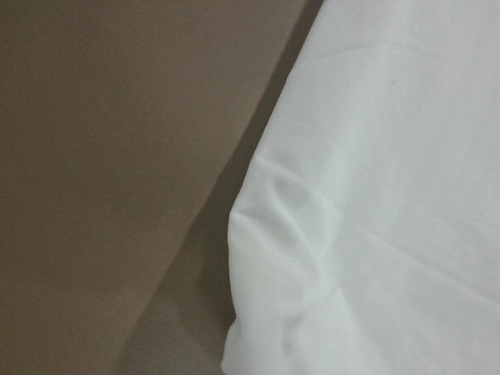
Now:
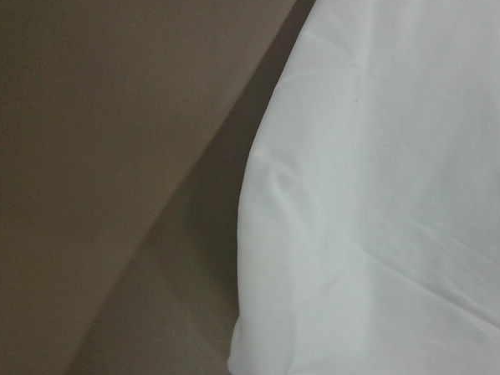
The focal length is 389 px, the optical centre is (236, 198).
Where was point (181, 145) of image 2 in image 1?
[157, 177]
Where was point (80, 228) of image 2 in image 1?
[31, 279]
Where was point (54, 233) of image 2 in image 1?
out of view
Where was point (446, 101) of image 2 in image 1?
[473, 127]
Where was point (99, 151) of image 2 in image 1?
[57, 185]
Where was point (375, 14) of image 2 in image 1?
[391, 25]
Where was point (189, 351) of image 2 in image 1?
out of view
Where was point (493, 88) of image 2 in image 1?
out of view
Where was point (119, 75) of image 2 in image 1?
[83, 94]
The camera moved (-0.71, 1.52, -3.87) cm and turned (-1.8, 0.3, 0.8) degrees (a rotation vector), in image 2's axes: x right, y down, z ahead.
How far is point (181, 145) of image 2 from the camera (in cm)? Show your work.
Match in image 1: (157, 177)
Lens distortion: small
With the camera's turn undone = (157, 177) rotated by (1.8, -0.3, -0.8) degrees = (154, 166)
Shift in x = 154 - 181 = -27 px
Pixels from centre = 154 - 236 = -82 px
Depth = (focal length · move right - pixels from centre · move ahead) / shift = (389 · (-0.71) - (-82) · (-3.87)) / (-27) = (-276.19 - 317.34) / (-27) = -593.53 / (-27) = 22.0 cm
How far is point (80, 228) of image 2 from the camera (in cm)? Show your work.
Match in image 1: (31, 279)
Lens distortion: small
With the camera's turn undone = (31, 279) rotated by (1.8, -0.3, -0.8) degrees = (31, 269)
Shift in x = 31 - 80 = -49 px
Pixels from centre = 31 - 236 = -205 px
Depth = (focal length · move right - pixels from centre · move ahead) / shift = (389 · (-0.71) - (-205) · (-3.87)) / (-49) = (-276.19 - 793.35) / (-49) = -1069.54 / (-49) = 21.8 cm
